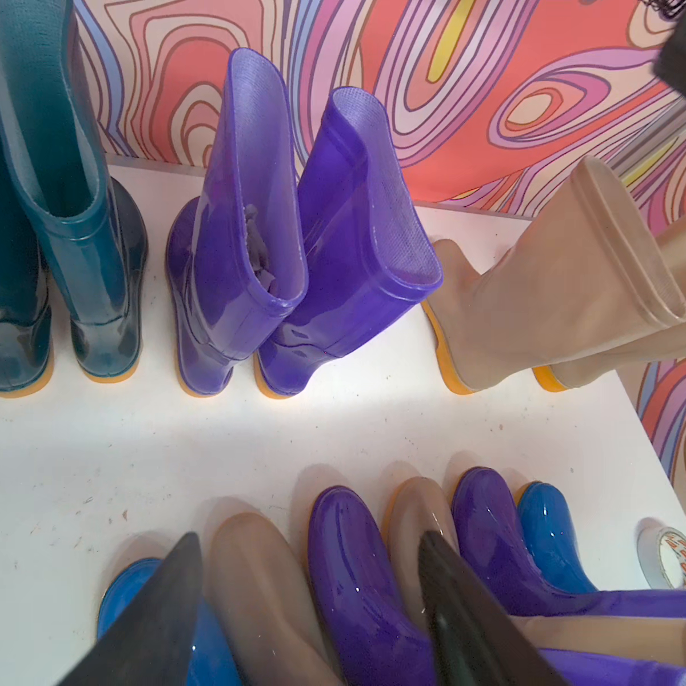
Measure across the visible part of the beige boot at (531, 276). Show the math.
True size ≈ 26.5 cm
Opposite edges: (428, 314), (650, 234)
Size in the image = √((650 − 428)² + (314 − 234)²) = 236 px
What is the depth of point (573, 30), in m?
0.512
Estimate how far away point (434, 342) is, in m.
0.569
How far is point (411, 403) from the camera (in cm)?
51.1
